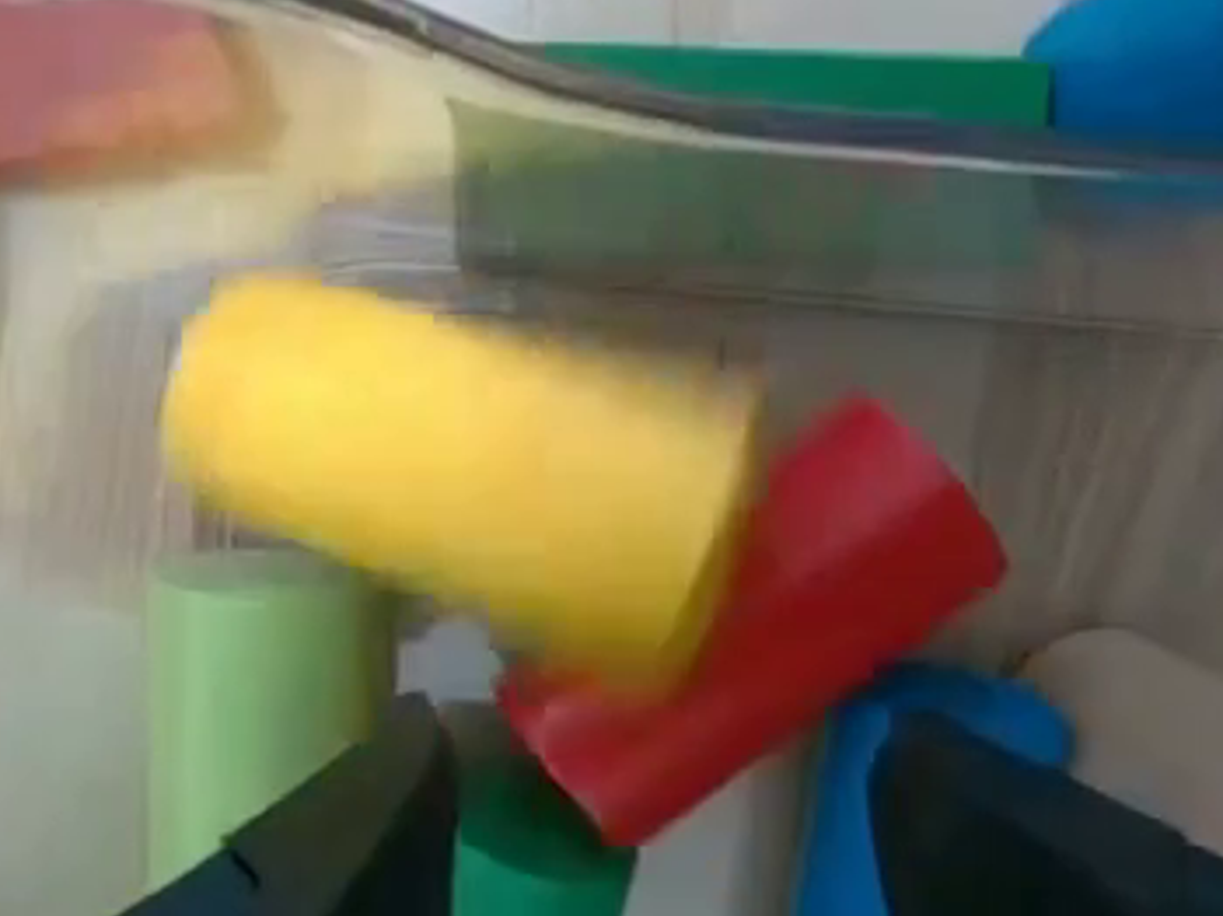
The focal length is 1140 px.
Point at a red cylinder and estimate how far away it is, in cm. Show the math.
Pixel: (773, 613)
Edge pixels: (560, 785), (949, 466)
Size in the image = √((949 − 560)² + (785 − 466)²) = 503 px
Actual size ≈ 5.6 cm
Distance from the camera = focal length × actual size ÷ size in the image = 1140 × 5.6 ÷ 503 = 12.7 cm
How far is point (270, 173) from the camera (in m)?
0.147
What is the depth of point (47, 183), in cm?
14.1
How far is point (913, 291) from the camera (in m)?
0.156
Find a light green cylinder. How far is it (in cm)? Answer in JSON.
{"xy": [260, 693], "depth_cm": 12.8}
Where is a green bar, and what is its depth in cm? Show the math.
Pixel: (826, 82)
Edge pixels: (542, 53), (1051, 95)
Size in the image = √((1051 − 542)² + (95 − 53)²) = 511 px
Actual size ≈ 6.4 cm
Distance from the camera = focal length × actual size ÷ size in the image = 1140 × 6.4 ÷ 511 = 14.3 cm
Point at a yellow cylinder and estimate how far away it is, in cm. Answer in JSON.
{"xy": [459, 473], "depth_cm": 11.5}
